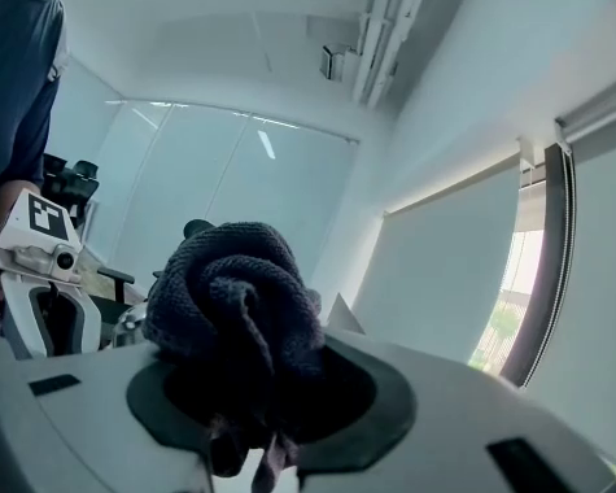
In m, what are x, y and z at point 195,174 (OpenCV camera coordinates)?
(-1.135, -0.731, 1.706)

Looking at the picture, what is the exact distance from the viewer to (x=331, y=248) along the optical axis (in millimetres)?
1718

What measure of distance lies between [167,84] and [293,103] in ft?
5.902

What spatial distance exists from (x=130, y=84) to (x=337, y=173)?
11.212ft

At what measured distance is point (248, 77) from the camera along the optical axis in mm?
1682

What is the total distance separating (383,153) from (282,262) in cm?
198.2

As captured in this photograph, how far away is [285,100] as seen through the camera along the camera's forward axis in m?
1.695

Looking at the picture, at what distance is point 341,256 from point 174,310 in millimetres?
1697

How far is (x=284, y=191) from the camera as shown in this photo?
171.3 cm

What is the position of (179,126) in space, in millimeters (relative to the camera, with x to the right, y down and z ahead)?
(-1431, -1368, 1702)

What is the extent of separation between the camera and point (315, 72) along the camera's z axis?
5.510 feet

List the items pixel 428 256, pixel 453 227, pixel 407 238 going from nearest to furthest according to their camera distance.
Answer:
pixel 453 227
pixel 428 256
pixel 407 238

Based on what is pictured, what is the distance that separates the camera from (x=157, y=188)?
1.697 metres

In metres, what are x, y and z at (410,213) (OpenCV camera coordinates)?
(0.646, -0.199, 1.174)

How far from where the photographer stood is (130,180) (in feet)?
5.535

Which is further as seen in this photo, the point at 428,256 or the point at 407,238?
the point at 407,238

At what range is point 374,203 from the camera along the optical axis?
1.717 m

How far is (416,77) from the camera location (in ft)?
4.135

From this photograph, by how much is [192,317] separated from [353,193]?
178.6cm

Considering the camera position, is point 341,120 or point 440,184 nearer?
point 440,184

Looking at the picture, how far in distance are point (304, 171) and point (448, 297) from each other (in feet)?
4.884

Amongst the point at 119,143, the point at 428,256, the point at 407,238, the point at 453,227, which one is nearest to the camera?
the point at 453,227

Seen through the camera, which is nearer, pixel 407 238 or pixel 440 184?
pixel 440 184
